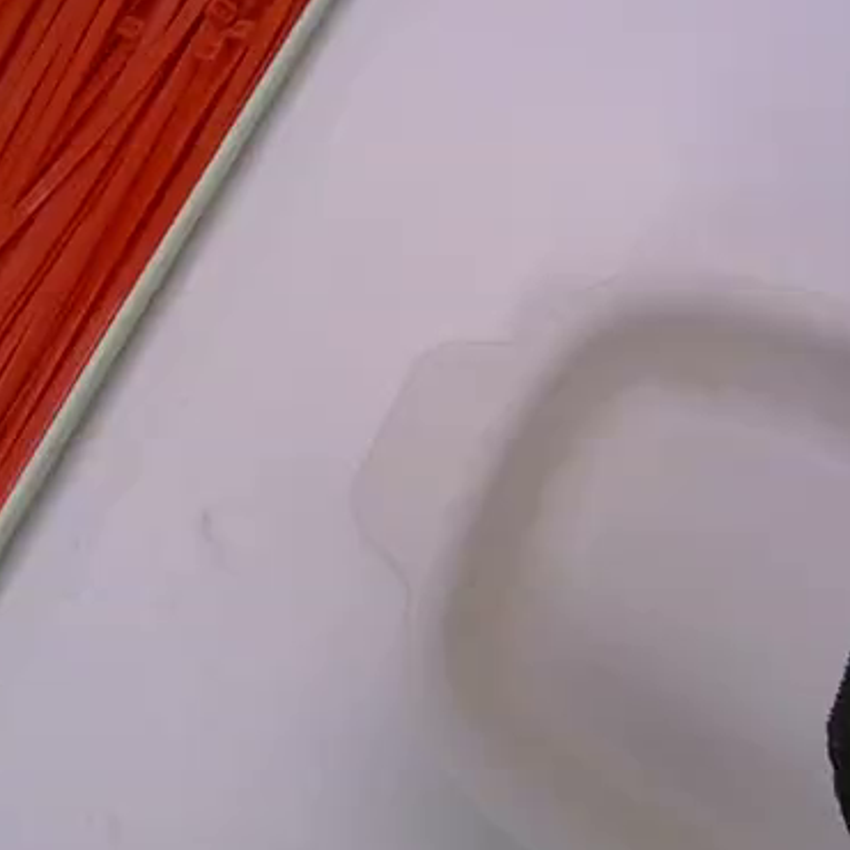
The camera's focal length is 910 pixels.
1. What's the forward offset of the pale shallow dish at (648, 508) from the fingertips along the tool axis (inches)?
Estimated 5.4 in.
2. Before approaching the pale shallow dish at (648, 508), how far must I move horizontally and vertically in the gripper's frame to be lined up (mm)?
Go 66 mm to the right and 68 mm down.
